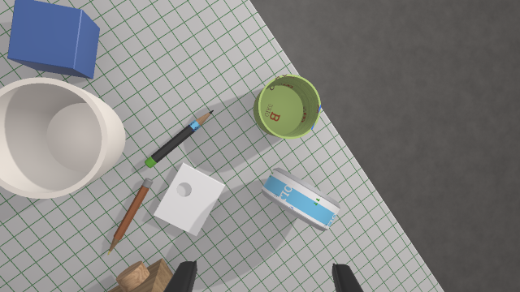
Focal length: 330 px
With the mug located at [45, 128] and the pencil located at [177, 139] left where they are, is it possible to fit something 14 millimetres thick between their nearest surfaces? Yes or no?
Yes.

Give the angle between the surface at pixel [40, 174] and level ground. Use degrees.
86

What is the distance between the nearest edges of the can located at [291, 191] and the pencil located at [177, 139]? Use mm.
97

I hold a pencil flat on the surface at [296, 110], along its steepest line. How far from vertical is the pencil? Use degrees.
90

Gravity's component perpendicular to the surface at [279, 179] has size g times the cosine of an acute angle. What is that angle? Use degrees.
62

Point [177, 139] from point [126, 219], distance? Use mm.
105

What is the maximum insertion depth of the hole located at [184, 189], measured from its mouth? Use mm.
5

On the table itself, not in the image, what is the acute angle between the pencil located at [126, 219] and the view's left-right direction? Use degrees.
61

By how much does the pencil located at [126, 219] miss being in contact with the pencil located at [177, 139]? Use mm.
12

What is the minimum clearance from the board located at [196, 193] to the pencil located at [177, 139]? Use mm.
18

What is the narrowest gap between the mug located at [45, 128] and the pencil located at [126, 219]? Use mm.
36

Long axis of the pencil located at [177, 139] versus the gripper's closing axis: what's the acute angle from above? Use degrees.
41

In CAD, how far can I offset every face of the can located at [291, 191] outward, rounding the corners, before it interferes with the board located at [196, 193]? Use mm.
45

